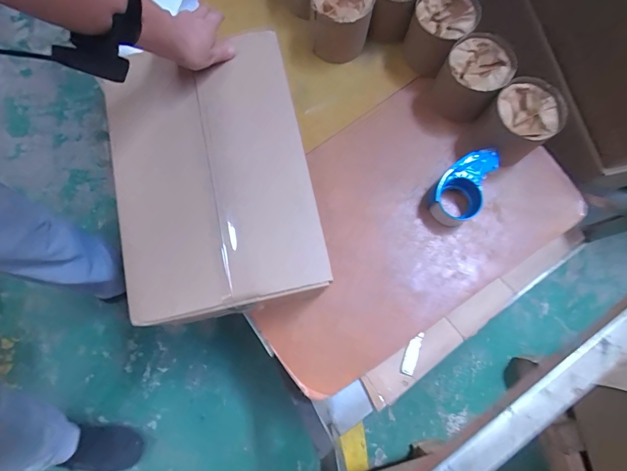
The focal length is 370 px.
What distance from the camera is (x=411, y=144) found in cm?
70.4

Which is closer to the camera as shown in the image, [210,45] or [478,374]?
[210,45]

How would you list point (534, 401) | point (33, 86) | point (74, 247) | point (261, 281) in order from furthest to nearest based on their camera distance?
point (33, 86) > point (74, 247) > point (261, 281) > point (534, 401)

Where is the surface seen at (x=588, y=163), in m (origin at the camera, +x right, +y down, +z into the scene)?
(0.537, -0.140, 0.723)

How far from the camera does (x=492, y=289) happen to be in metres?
0.747

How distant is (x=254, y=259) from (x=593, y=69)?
91.2 cm

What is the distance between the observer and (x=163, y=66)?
0.531 m

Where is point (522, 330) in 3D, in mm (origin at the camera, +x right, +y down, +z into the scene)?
(527, 238, 934)

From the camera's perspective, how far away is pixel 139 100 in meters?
0.529

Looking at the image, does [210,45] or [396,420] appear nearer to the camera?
[210,45]

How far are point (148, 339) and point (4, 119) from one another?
0.760 metres

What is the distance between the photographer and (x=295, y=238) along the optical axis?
1.742 ft

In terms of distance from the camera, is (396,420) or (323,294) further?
(396,420)

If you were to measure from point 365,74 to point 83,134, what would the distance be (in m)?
0.779

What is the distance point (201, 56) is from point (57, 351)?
804mm

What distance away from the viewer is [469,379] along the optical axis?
89.9 cm

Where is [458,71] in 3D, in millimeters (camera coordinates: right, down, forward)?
(268, -304, 686)

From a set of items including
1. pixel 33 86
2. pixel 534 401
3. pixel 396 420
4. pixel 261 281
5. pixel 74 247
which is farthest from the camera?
pixel 33 86

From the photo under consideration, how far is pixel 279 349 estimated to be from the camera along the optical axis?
0.637m

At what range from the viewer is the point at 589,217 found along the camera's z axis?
0.773 m

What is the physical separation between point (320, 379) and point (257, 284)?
0.777 ft

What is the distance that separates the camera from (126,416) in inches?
33.77

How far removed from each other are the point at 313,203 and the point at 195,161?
0.588ft
